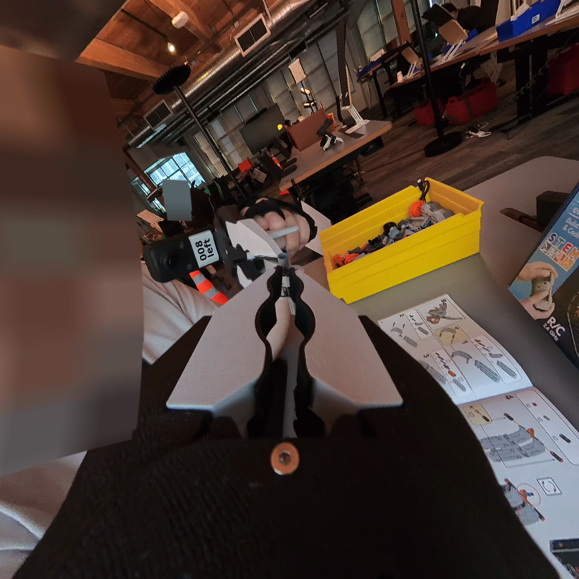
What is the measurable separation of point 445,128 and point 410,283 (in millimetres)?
3990

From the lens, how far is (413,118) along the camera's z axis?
4.44 meters

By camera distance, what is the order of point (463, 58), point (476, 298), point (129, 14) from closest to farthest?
1. point (476, 298)
2. point (463, 58)
3. point (129, 14)

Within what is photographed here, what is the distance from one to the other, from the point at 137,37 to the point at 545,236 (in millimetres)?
6408

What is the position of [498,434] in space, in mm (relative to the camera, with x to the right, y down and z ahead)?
(217, 150, 252)

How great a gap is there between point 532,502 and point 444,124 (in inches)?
172.84

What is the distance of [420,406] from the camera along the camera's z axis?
0.06 meters

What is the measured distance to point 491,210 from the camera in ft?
1.72

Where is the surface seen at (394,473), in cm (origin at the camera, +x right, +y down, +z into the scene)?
(2.1, 3.6, 4.8)

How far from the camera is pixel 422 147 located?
313.8 cm

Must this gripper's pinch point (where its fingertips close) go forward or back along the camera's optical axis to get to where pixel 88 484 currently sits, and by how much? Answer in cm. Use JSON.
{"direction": "back", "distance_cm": 10.3}

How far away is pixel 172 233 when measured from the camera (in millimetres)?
2688

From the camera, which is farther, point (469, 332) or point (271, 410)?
point (271, 410)

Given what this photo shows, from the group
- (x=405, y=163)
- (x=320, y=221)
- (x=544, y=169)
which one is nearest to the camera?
(x=544, y=169)

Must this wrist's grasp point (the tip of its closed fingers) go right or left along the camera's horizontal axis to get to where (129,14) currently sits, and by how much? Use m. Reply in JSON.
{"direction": "left", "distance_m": 2.360}

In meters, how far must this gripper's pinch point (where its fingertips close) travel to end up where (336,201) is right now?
1.97

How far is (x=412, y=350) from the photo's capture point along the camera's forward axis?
1.212 feet

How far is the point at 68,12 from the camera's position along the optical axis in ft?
6.40

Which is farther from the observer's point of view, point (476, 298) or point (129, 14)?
point (129, 14)

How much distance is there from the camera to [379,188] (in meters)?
2.86

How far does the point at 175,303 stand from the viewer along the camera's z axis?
0.41 metres

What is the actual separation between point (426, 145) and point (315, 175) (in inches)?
87.08

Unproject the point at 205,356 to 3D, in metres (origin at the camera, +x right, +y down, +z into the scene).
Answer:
(-0.027, 0.022, 0.078)

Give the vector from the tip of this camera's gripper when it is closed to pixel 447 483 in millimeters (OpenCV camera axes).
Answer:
(32, 50, -107)

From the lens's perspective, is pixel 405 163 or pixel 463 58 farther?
pixel 405 163

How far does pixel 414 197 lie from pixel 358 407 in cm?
64.1

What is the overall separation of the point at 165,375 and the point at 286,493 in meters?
0.05
